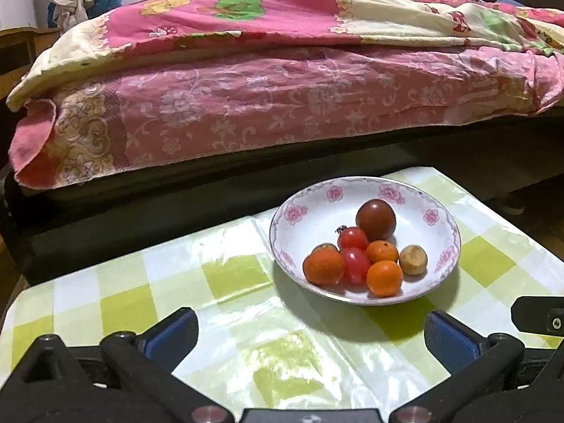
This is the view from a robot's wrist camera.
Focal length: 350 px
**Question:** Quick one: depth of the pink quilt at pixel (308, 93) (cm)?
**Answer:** 37.7cm

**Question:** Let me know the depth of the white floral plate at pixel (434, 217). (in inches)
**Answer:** 13.8in

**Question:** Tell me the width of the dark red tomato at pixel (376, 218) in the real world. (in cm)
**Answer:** 3.7cm

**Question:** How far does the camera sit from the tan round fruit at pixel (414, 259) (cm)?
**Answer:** 30.2cm

